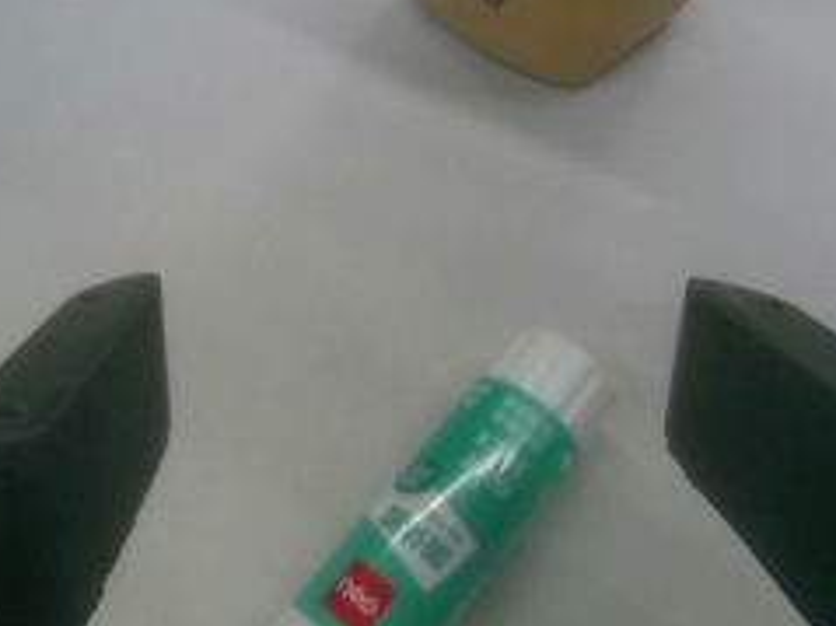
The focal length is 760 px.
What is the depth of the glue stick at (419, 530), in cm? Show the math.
Actual span: about 2.2 cm
Opposite edges: (383, 500), (480, 580)
Span in the image = sqrt((480 - 383)^2 + (580 - 500)^2) = 126 px
Depth = focal length * actual span / span in the image = 760 * 2.2 / 126 = 13.3 cm
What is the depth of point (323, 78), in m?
0.229
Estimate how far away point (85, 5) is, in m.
0.259
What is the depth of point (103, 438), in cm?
7.8
